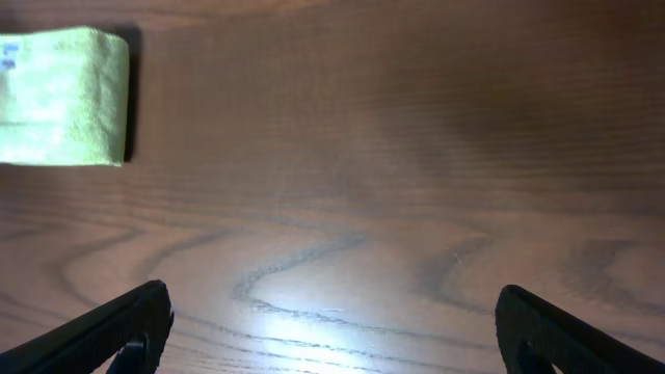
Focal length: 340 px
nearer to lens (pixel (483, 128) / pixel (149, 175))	pixel (483, 128)
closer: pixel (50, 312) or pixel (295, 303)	pixel (295, 303)
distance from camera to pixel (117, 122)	11 inches
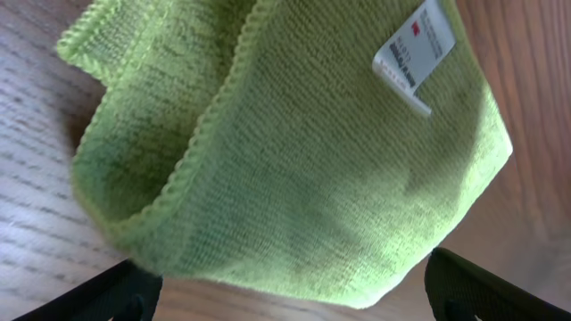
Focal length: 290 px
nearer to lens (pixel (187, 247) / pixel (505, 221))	pixel (187, 247)
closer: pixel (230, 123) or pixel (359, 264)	pixel (230, 123)
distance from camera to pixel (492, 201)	10 inches
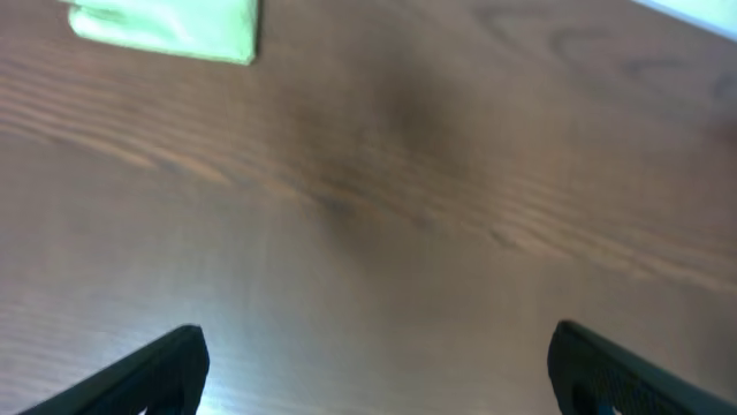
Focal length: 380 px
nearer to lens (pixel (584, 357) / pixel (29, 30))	pixel (584, 357)
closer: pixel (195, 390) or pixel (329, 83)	pixel (195, 390)
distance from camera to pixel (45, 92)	12 inches
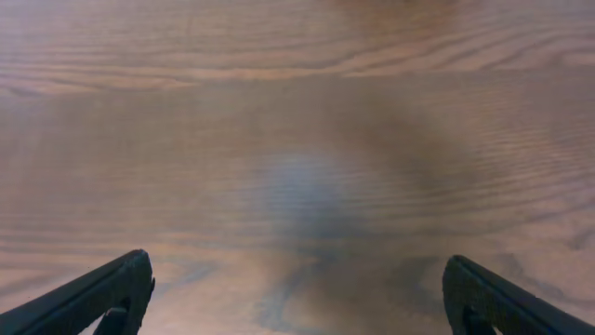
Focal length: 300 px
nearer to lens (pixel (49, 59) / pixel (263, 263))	pixel (263, 263)
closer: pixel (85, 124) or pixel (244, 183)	pixel (244, 183)
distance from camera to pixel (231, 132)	11 inches
